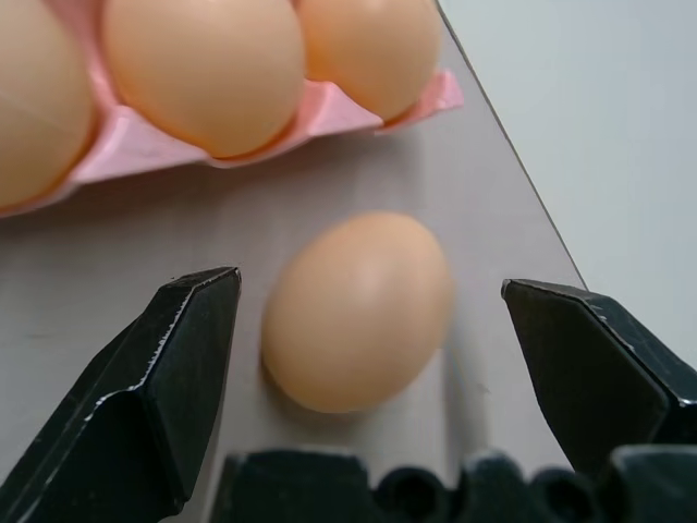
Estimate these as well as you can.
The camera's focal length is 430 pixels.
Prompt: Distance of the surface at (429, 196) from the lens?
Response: 0.144 m

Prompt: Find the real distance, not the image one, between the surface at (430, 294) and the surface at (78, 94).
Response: 0.073 m

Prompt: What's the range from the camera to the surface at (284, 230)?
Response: 0.115 m

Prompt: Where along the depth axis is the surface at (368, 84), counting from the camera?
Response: 0.100 m

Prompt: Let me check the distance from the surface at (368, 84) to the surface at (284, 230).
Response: 0.042 m

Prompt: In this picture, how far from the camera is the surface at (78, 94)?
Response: 0.069 m

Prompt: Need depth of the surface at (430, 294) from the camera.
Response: 0.090 m

